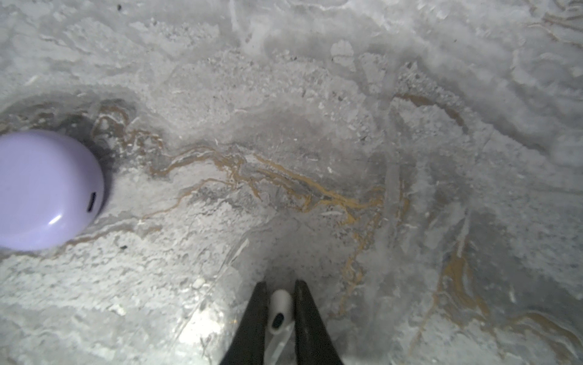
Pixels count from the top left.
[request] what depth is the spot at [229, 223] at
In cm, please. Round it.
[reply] 10 cm
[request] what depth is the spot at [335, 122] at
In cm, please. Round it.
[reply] 10 cm
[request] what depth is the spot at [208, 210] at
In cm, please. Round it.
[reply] 10 cm
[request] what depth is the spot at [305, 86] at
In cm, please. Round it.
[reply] 10 cm
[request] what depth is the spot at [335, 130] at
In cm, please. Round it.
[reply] 10 cm
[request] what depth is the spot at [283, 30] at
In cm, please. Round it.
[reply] 11 cm
